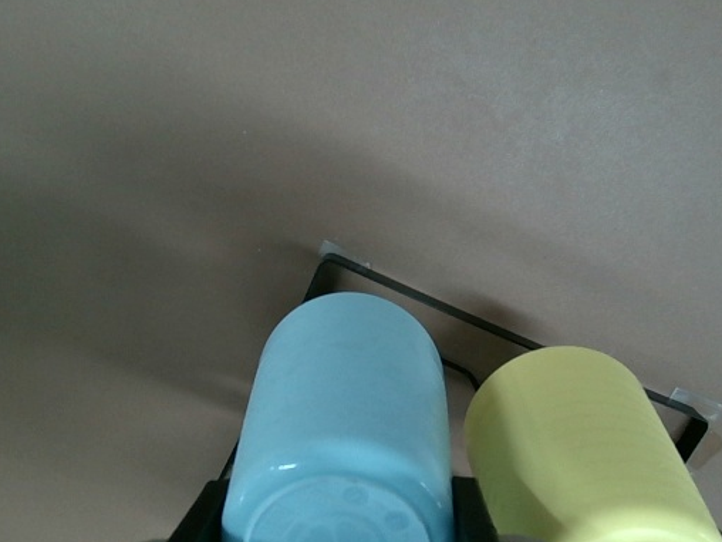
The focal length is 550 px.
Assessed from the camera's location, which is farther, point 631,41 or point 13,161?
point 13,161

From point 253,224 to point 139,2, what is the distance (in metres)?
0.113

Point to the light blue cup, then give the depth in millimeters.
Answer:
(341,464), 124 millimeters

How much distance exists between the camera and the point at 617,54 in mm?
258

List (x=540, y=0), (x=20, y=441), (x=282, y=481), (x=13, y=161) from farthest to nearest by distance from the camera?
(x=20, y=441), (x=13, y=161), (x=540, y=0), (x=282, y=481)

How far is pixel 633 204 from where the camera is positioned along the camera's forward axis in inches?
10.79

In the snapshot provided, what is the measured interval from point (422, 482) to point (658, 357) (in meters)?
0.224

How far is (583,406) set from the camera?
7.36 inches

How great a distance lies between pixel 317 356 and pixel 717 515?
29.9 centimetres

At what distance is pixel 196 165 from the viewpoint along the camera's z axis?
279 mm

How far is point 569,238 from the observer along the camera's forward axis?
0.918 feet

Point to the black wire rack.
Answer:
(458, 313)

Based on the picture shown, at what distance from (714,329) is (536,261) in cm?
10.6

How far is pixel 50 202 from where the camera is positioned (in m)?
0.287

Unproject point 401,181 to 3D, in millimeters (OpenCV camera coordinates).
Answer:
(20, -44, 276)

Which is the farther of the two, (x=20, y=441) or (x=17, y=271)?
(x=20, y=441)

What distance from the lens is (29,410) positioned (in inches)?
12.46

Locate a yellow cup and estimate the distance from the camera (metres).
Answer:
(586, 470), 0.161 metres

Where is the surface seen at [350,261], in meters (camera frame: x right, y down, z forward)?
(-0.005, -0.005, 0.286)

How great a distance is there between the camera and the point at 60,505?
33.2cm
